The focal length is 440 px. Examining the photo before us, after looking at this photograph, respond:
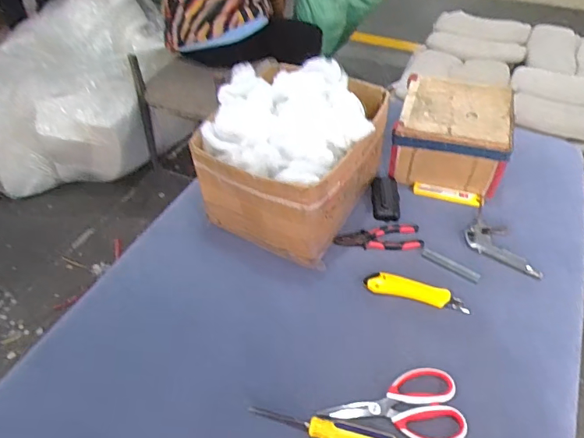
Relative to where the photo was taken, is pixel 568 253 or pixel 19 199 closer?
pixel 568 253

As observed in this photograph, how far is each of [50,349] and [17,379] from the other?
5.7 centimetres

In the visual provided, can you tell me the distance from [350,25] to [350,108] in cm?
189.5

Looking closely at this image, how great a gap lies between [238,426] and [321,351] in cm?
16.5

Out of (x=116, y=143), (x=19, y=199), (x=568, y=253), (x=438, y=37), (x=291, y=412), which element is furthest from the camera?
(x=438, y=37)

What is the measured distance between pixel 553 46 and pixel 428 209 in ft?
5.75

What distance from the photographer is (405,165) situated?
87.3 centimetres

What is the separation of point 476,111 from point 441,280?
35.2 cm

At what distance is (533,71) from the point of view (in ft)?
6.36

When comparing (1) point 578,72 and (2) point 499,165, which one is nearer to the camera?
(2) point 499,165

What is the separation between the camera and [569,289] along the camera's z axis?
735mm

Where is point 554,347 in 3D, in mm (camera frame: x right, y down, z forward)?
(400, 196, 664)

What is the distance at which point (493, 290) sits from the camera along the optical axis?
71.7 cm

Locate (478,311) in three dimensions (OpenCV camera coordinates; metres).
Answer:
(0.297, 0.147, 0.696)

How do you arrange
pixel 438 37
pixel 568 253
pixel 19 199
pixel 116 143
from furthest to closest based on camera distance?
pixel 438 37
pixel 19 199
pixel 116 143
pixel 568 253

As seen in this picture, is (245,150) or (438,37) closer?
(245,150)

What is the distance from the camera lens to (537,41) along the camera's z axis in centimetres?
209.7

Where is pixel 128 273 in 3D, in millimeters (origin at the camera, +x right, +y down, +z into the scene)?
(-274, 92, 731)

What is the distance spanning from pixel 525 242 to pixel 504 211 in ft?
0.26

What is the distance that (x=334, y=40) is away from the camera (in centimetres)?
211.0

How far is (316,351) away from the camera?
0.68 meters

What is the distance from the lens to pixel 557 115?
1756mm

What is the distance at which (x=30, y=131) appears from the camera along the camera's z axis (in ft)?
5.76
